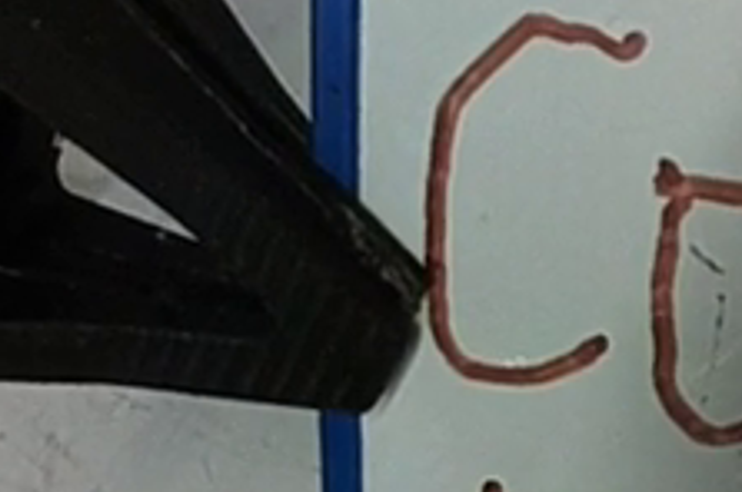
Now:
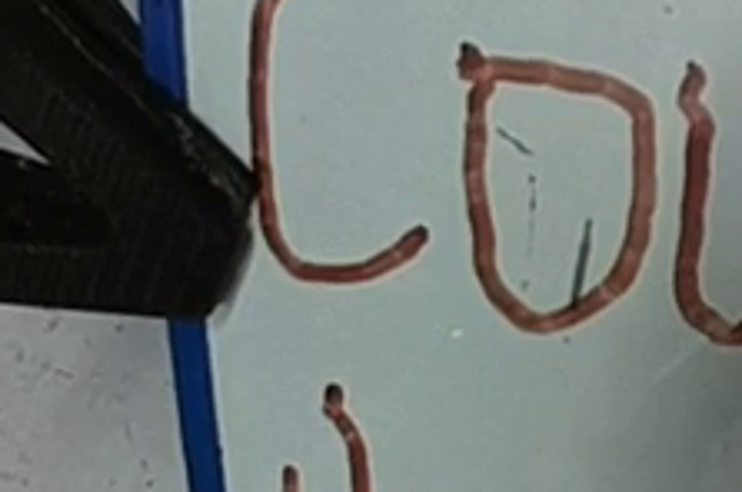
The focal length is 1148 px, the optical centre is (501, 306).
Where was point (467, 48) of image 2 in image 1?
[666, 164]
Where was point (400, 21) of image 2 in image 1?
[596, 131]
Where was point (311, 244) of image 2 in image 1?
[482, 344]
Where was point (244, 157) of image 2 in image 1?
[417, 254]
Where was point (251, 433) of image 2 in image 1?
out of view
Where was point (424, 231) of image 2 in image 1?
[603, 340]
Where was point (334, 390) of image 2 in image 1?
[492, 486]
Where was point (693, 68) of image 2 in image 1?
out of view
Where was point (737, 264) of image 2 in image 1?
out of view
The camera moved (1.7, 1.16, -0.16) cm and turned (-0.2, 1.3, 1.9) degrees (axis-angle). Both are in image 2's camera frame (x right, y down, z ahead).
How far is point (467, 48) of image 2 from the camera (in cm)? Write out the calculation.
Match in image 1: (666, 164)
Lens distortion: small
Without the rotation = (666, 164) rotated by (0.2, -1.3, -1.9) degrees = (635, 155)
Shift in x = 635 − 467 = 168 px
Pixels from centre = 635 − 501 = 134 px
Depth = (focal length × move right − pixels from centre × move ahead) / shift = (1148 × 1.7 − 134 × (-0.16)) / 168 = (1951.6 − (-21.44)) / 168 = 1973.04 / 168 = 11.7 cm
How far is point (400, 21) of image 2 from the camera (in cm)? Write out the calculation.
Match in image 1: (596, 131)
Lens distortion: small
Without the rotation = (596, 131) rotated by (0.2, -1.3, -1.9) degrees = (564, 125)
Shift in x = 564 − 400 = 164 px
Pixels from centre = 564 − 501 = 63 px
Depth = (focal length × move right − pixels from centre × move ahead) / shift = (1148 × 1.7 − 63 × (-0.16)) / 164 = (1951.6 − (-10.08)) / 164 = 1961.68 / 164 = 12.0 cm
